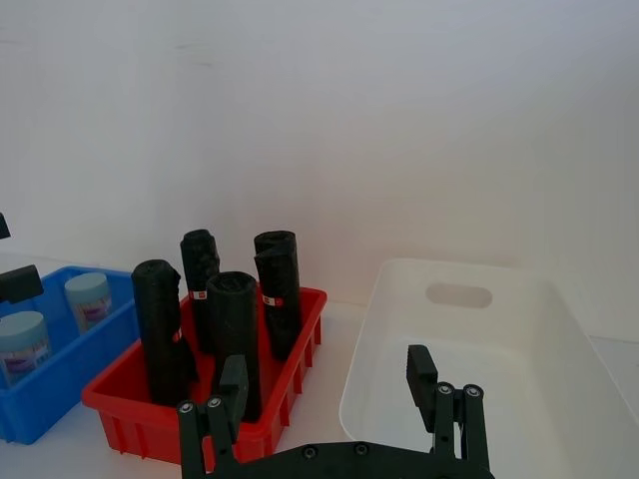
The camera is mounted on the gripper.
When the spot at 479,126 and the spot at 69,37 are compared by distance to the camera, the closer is the spot at 479,126.
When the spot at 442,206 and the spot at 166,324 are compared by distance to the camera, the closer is the spot at 166,324.
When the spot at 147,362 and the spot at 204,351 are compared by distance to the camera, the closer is the spot at 147,362.
